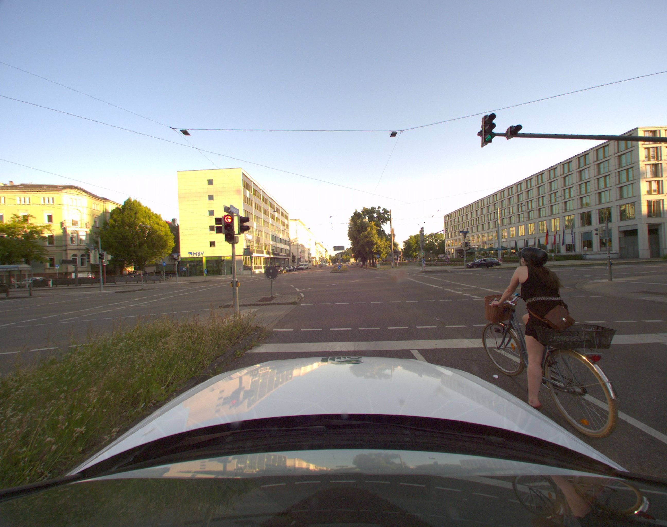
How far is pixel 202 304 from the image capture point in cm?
1163

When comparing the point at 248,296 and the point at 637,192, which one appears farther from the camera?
the point at 637,192

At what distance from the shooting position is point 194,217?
53.6 metres

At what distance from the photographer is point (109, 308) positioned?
1207 centimetres

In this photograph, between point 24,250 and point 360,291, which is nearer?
point 360,291

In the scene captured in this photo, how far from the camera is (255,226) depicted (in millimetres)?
61240

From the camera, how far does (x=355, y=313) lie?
780cm

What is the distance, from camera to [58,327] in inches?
322

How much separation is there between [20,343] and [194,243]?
52808 mm

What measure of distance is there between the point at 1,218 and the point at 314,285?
64.7 meters

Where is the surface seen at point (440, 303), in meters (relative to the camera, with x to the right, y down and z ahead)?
(3.78, 1.50, 9.23)

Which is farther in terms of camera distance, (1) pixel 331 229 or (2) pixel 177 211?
(2) pixel 177 211

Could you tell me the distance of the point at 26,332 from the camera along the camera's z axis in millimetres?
7699

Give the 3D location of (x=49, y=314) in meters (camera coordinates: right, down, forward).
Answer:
(-13.18, 2.36, 11.38)

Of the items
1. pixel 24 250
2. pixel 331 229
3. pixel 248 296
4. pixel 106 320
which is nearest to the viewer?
pixel 106 320

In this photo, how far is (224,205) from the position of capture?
7.66 m

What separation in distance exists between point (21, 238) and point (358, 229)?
6633cm

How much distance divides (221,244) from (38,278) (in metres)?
26.4

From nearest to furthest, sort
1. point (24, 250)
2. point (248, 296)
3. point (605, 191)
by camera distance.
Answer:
point (248, 296) → point (24, 250) → point (605, 191)

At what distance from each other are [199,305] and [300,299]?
4671 millimetres

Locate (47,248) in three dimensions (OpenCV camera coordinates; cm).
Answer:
(-5066, -223, 4354)

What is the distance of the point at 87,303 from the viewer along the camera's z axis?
14.6m

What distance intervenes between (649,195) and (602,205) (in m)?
6.89
